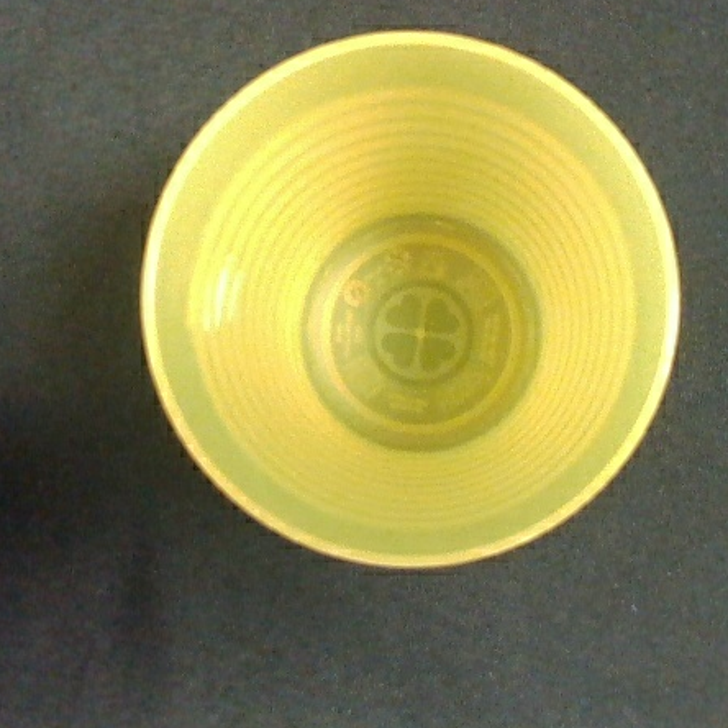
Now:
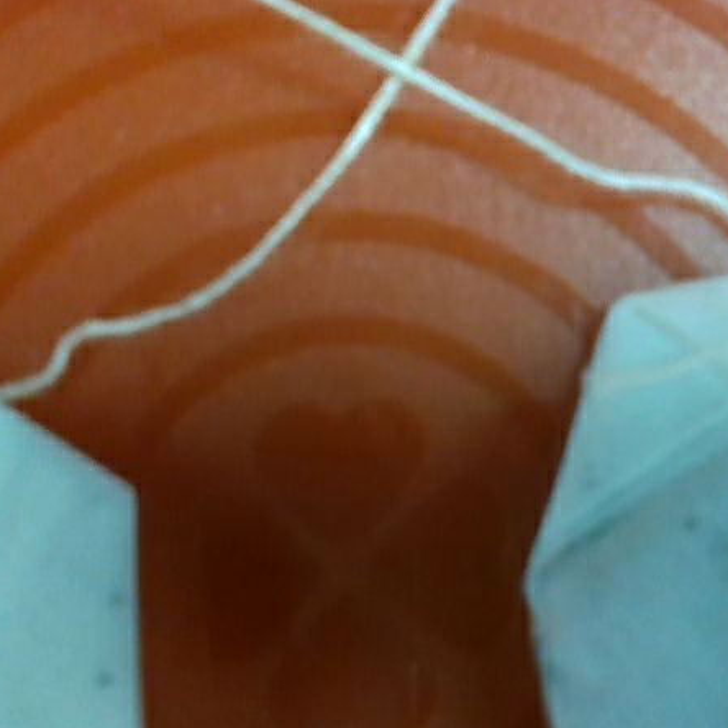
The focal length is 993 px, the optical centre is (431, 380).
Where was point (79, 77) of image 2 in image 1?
out of view
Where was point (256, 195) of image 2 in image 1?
out of view
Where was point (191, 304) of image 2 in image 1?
out of view
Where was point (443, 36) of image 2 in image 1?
out of view
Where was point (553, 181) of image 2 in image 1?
out of view
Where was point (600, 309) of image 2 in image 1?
out of view
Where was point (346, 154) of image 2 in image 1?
out of view
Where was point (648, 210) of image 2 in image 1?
out of view
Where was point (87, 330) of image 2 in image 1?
out of view
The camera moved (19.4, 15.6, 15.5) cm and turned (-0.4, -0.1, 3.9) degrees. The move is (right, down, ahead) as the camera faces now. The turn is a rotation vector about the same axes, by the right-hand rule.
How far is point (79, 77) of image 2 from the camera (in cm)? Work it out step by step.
Match in image 1: out of view, so can't triangulate
Estimated depth ≈ 6.7 cm
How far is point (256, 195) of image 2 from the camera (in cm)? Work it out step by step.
Match in image 1: out of view, so can't triangulate
Estimated depth ≈ 6.7 cm
